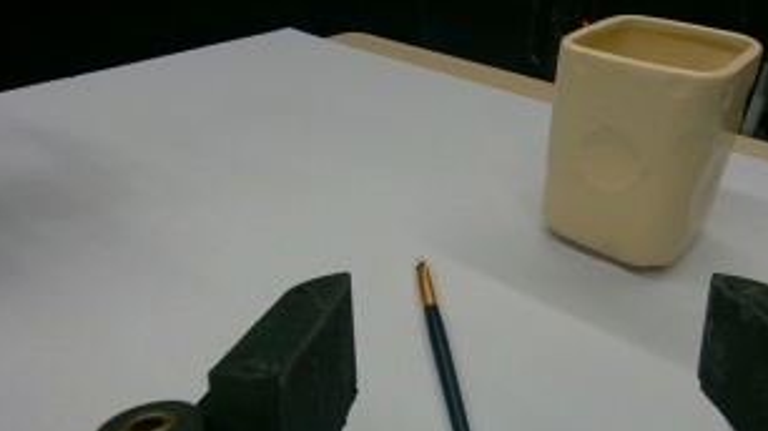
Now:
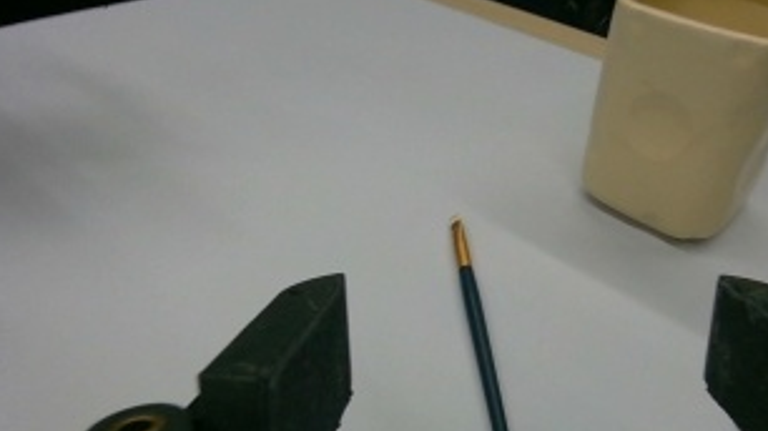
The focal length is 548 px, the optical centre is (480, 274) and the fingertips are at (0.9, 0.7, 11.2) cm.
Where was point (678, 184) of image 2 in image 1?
[633, 213]
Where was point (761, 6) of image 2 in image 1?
[696, 45]
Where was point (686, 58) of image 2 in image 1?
[627, 93]
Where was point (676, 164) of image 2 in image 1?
[630, 194]
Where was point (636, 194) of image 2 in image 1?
[595, 226]
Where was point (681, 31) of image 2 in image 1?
[621, 68]
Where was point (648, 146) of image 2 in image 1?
[601, 179]
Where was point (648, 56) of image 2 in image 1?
[593, 93]
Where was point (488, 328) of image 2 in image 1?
[455, 365]
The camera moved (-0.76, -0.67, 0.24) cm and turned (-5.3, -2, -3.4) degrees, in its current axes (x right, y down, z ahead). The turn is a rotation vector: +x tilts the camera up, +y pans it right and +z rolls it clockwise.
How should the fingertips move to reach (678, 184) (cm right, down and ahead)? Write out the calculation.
Match in image 1: (633, 213)
Lens distortion: small
Corrected for the turn = (633, 213) rotated by (5.3, 2, 3.4) degrees = (661, 170)
Parallax in x = 661 - 678 = -17 px
Pixels from centre = 661 - 480 = 181 px
Depth = (focal length * move right - pixels from centre * move ahead) / parallax = (548 * (-0.76) - 181 * 0.24) / (-17) = (-416.48 - 43.44) / (-17) = -459.92 / (-17) = 27.1 cm
Right of the camera = (x - centre x) * depth / focal length = (678 - 480) * 27.1 / 548 = 9.8 cm
Down from the camera = (y - centre y) * depth / focal length = (184 - 274) * 27.1 / 548 = -4.5 cm
From the fingertips = (right, down, depth) - fingertips = (9.8, -4.5, 27.1) - (0.9, 0.7, 11.2) = (8.9, -5.2, 15.9) cm
Between the fingers? no
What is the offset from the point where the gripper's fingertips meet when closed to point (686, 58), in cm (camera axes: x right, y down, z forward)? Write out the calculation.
Match in image 1: (627, 93)
Lens distortion: small
Corrected for the turn = (627, 93) rotated by (5.3, 2, 3.4) degrees = (666, 43)
Parallax in x = 666 - 686 = -20 px
Pixels from centre = 666 - 480 = 186 px
Depth = (focal length * move right - pixels from centre * move ahead) / parallax = (548 * (-0.76) - 186 * 0.24) / (-20) = (-416.48 - 44.64) / (-20) = -461.12 / (-20) = 23.1 cm
Right of the camera = (x - centre x) * depth / focal length = (686 - 480) * 23.1 / 548 = 8.7 cm
Down from the camera = (y - centre y) * depth / focal length = (58 - 274) * 23.1 / 548 = -9.1 cm
From the fingertips = (right, down, depth) - fingertips = (8.7, -9.1, 23.1) - (0.9, 0.7, 11.2) = (7.8, -9.8, 11.9) cm
Between the fingers? no
